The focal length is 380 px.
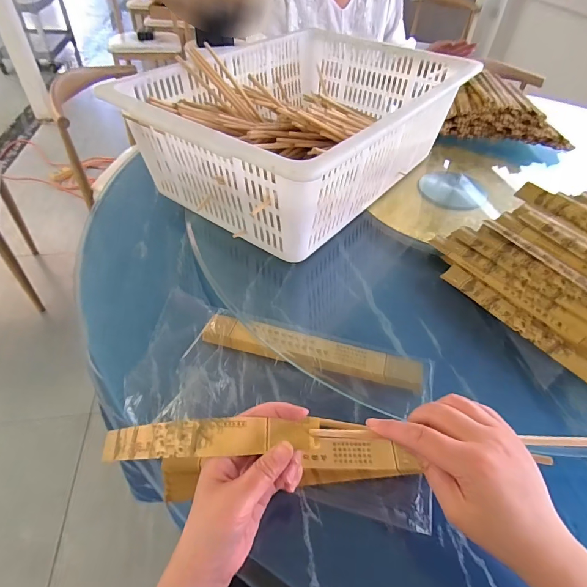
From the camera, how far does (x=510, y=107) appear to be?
72.3 centimetres

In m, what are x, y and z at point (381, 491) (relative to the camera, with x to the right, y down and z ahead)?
(0.084, 0.191, 0.361)

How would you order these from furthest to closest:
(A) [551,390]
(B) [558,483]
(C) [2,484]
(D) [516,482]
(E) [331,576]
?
(C) [2,484] > (A) [551,390] > (B) [558,483] > (E) [331,576] > (D) [516,482]

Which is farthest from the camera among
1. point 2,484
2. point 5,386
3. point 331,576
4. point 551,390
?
point 5,386

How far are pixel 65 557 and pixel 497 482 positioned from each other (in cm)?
106.4

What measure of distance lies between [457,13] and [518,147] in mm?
1540

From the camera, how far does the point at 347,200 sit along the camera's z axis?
521 mm

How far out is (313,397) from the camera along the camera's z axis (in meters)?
0.425

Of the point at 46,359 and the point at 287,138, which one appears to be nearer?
the point at 287,138

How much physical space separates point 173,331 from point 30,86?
188.5 cm

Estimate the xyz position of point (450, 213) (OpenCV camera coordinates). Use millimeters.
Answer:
(263, -134, 626)

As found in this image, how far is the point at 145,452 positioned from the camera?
34.1cm

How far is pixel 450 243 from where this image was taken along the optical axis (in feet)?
1.722

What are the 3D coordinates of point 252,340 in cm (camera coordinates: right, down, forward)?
(-4.9, 5.6, 44.8)

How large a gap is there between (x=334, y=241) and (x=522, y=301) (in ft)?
0.863

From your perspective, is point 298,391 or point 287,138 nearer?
point 298,391

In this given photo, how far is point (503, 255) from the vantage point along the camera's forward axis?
486mm

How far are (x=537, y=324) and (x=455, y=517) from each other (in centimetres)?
27.2

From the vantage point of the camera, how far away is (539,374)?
0.441 m

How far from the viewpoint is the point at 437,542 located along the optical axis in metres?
0.334

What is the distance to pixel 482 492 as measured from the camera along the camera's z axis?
0.851 feet

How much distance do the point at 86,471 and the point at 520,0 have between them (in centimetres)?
247.7

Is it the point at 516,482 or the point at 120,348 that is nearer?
the point at 516,482
